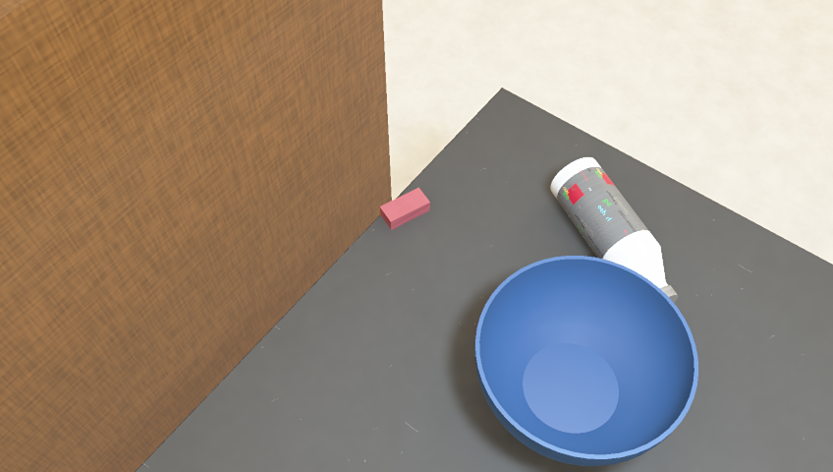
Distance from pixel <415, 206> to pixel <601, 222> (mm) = 216 mm
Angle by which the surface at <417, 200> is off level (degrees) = 0 deg
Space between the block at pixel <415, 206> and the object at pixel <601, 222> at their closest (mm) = 144 mm
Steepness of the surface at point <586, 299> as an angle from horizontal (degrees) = 56 deg
